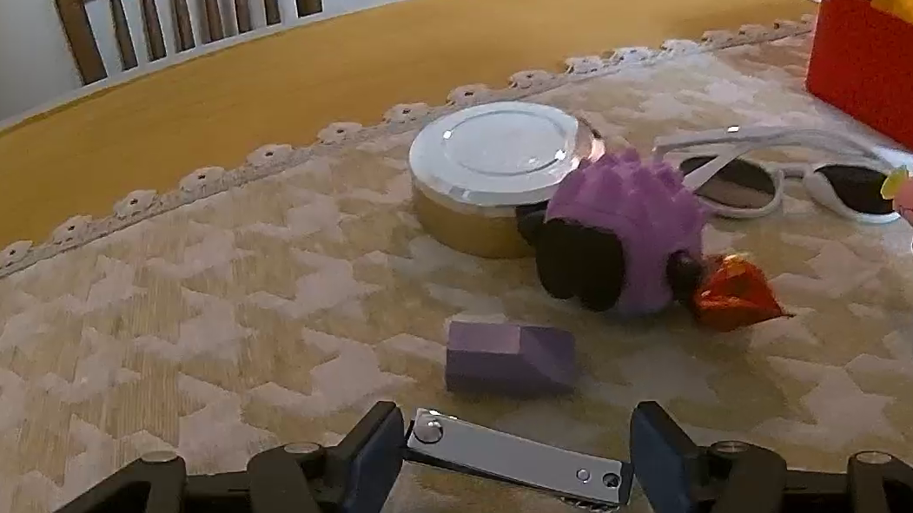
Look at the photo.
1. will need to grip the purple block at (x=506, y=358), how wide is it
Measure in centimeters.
Around 2.0 centimeters.
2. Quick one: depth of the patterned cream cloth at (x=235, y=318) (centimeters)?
Around 21.1 centimeters.
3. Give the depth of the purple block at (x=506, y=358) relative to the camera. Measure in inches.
Around 7.0 inches.
